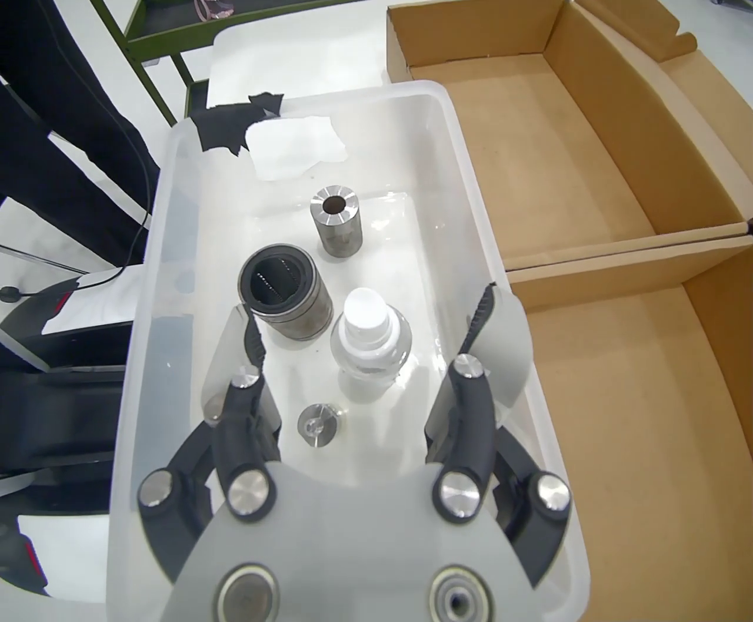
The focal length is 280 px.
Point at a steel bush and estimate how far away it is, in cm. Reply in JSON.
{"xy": [336, 219], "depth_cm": 21.2}
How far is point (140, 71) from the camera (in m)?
0.720
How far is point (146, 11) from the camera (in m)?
0.775
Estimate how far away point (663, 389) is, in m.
0.195
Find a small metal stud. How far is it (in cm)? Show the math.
Location: (317, 425)
Edges: (297, 422), (337, 427)
Size in the image = √((337 − 297)² + (427 − 422)²) = 40 px
True size ≈ 2.4 cm
Distance from the camera = focal length × true size ÷ size in the image = 280 × 2.4 ÷ 40 = 16.8 cm
